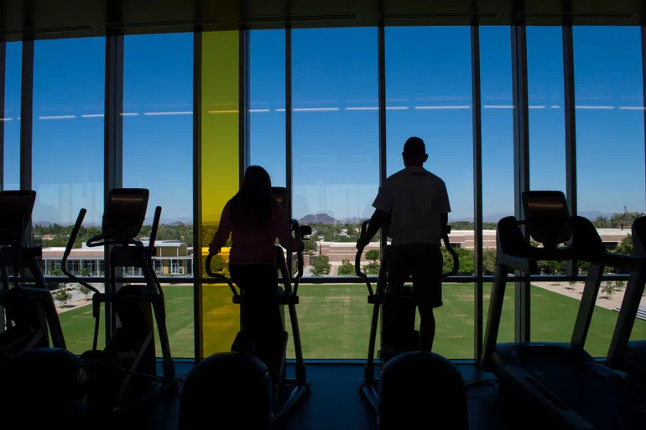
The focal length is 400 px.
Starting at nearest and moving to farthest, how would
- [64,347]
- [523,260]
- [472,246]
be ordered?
[523,260]
[64,347]
[472,246]

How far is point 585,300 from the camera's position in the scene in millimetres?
3346

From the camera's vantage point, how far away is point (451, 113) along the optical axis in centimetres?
438

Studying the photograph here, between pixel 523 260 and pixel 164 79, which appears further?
pixel 164 79

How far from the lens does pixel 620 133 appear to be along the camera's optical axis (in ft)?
14.6

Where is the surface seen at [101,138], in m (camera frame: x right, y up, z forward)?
(-2.46, 0.86, 4.49)

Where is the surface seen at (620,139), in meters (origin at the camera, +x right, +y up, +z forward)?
(3.27, 0.82, 4.43)

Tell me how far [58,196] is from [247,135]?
2329 mm

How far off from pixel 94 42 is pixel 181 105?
1.31 m

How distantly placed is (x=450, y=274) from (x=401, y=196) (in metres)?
0.74

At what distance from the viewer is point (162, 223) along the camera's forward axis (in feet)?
15.0

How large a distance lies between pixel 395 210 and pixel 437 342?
205 cm

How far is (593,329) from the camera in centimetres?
451

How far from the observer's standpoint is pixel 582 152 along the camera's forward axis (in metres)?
4.30

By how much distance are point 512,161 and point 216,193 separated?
10.4 ft

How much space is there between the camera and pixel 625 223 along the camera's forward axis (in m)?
4.43

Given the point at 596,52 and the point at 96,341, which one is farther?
the point at 596,52

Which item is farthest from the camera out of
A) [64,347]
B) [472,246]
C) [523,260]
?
[472,246]

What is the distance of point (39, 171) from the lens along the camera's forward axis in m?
4.63

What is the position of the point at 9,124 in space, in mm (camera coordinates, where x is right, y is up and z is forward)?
(-3654, 1052, 4699)

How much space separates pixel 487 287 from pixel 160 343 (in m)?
3.22

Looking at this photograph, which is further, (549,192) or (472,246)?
(472,246)

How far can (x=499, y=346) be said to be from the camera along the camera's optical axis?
3250mm
